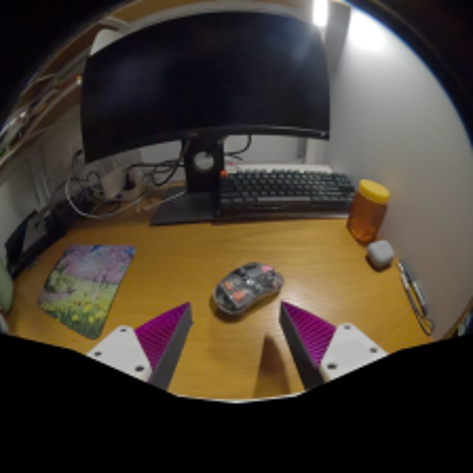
<question>Relative to where the keyboard at <262, 195> is, is the small grey mouse closer to the lens or farther from it?
1: closer
2: farther</question>
<answer>1</answer>
<question>In this wrist-camera image, is the keyboard at <262, 195> closer to the camera than the large dark monitor or farther from it?
1: closer
2: farther</question>
<answer>2</answer>
<question>Moving the keyboard at <262, 195> toward the small grey mouse: up or down, as seen in the picture?
1: down
2: up</question>
<answer>1</answer>
<question>Tell me whether the large dark monitor needs to go down or up in the image to reach the small grey mouse.
1: down
2: up</question>
<answer>1</answer>
